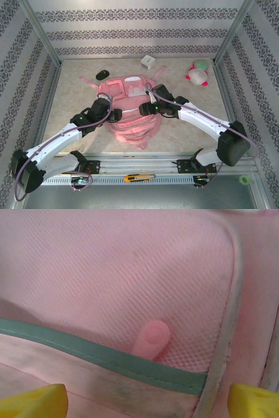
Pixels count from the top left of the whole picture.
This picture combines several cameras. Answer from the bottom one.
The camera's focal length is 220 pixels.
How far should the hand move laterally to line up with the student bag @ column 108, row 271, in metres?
left 0.023 metres

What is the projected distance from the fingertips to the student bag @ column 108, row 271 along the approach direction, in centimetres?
5.9 centimetres

